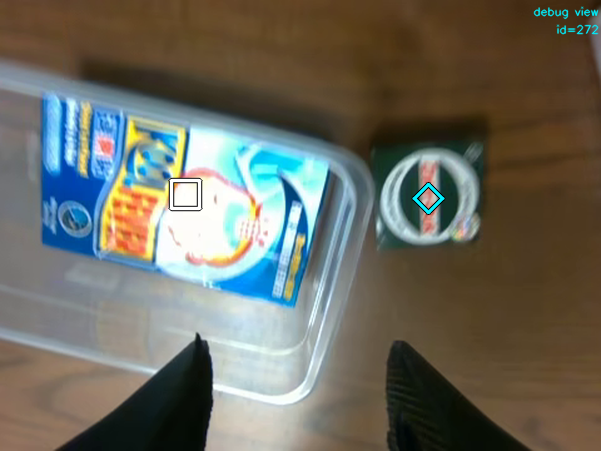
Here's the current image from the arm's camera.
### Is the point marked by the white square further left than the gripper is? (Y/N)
Y

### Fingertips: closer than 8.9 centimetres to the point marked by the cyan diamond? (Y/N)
N

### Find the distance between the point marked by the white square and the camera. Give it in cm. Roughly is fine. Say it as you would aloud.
twenty-four centimetres

